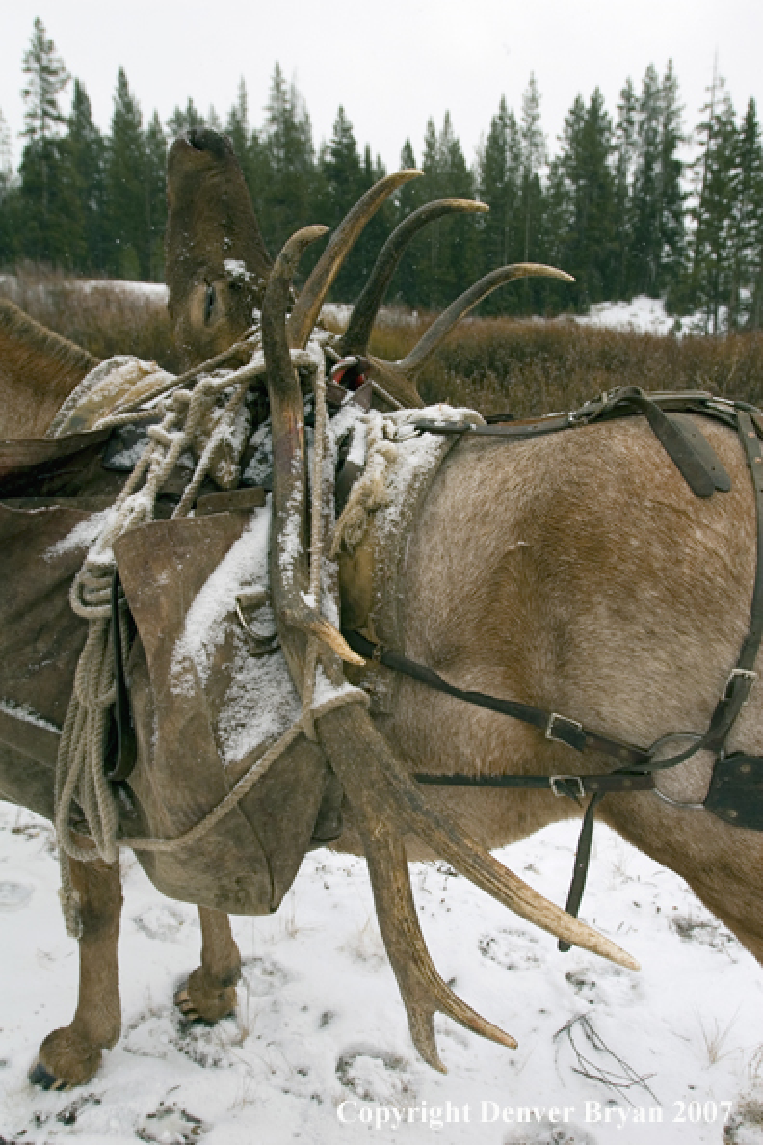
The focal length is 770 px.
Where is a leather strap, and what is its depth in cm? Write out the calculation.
Pixel: (505, 708)
Edges: (343, 635), (648, 762)
Apparent span = sqrt((648 - 343)^2 + (762 - 635)^2) = 330 px
True span ≈ 41.1 cm
Depth = focal length * true span / apparent span = 770 * 41.1 / 330 = 95.9 cm
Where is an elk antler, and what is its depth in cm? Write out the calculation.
Pixel: (361, 737)
Edges: (286, 245), (476, 1032)
Apparent span = sqrt((476 - 286)^2 + (1032 - 245)^2) = 810 px
True span ≈ 102.3 cm
Depth = focal length * true span / apparent span = 770 * 102.3 / 810 = 97.2 cm
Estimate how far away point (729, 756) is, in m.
0.900
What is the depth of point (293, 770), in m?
1.000
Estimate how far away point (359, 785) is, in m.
0.966
